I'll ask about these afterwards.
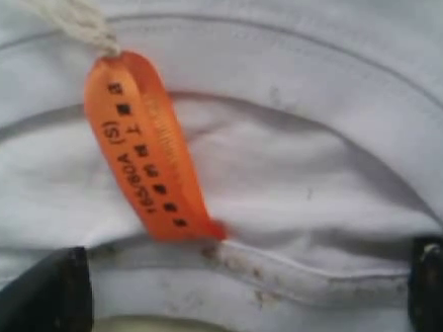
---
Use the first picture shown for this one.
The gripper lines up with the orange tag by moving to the left.
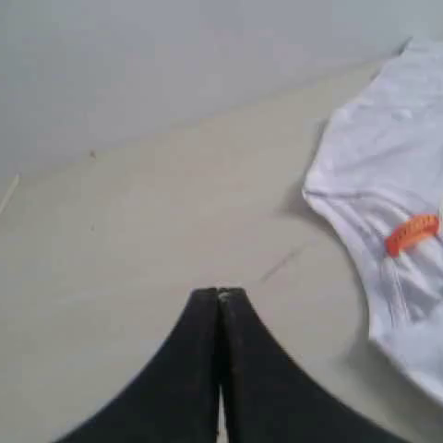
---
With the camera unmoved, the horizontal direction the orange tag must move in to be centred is left.
